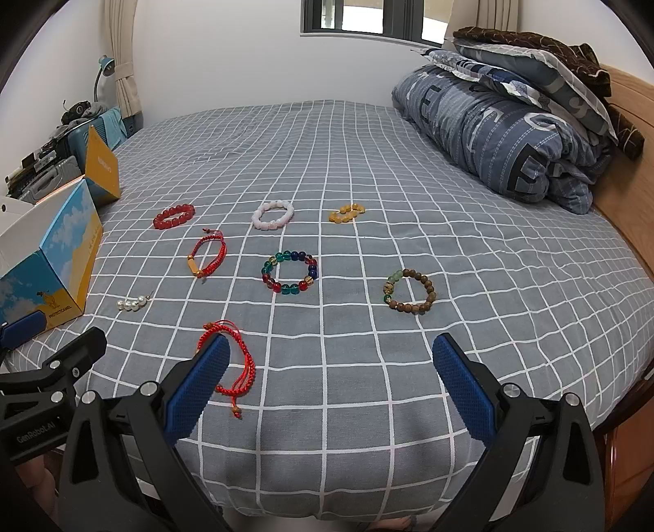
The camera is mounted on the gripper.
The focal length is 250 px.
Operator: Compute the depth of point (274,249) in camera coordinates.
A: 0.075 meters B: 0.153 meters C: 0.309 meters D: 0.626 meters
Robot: C: 0.309 meters
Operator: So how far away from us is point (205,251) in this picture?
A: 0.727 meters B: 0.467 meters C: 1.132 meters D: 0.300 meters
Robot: D: 0.300 meters
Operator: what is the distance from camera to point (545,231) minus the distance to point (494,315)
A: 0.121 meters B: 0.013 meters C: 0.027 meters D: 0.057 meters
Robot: A: 0.121 meters
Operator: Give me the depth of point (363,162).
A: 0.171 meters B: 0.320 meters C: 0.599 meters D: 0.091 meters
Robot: C: 0.599 meters
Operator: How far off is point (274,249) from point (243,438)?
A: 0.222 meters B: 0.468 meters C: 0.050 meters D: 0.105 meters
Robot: A: 0.222 meters
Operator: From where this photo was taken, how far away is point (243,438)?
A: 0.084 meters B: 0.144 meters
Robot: B: 0.144 meters
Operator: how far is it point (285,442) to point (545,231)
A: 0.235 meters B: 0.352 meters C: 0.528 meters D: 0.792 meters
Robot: C: 0.528 meters
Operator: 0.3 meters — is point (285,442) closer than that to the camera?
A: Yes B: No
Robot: A: Yes
